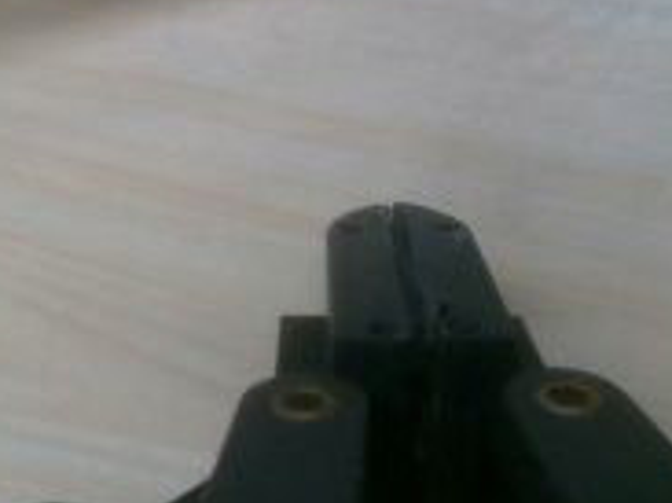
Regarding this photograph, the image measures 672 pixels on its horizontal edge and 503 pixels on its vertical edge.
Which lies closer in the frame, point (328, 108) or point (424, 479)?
point (424, 479)

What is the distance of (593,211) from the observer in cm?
12.5

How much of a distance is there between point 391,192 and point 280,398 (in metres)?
0.066

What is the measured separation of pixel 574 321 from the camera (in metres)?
0.126

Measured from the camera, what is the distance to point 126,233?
0.145 meters

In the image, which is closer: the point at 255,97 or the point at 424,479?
the point at 424,479

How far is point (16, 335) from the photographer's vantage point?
0.496 feet

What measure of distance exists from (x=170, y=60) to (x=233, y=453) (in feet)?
0.310

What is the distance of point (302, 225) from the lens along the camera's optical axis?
0.137m

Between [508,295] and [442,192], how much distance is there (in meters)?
0.020

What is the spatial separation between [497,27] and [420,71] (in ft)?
0.046

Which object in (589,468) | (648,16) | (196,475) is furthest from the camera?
(196,475)

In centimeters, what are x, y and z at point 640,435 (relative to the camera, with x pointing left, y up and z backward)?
(-2.5, -1.5, -6.7)

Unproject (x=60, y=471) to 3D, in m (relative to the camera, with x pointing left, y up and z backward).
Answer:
(0.052, -0.041, -0.150)

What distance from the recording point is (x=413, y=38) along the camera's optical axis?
131 mm

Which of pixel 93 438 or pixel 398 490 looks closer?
pixel 398 490

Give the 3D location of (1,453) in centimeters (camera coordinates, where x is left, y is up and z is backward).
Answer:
(6.4, -3.9, -15.3)

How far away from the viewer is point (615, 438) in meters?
0.066

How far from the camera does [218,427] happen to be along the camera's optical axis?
0.465ft

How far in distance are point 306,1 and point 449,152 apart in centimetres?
3.6

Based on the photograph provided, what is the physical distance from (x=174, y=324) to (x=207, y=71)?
0.046 m

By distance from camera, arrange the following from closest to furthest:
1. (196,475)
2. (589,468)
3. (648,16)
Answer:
(589,468) → (648,16) → (196,475)

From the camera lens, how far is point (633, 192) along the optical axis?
0.123 m
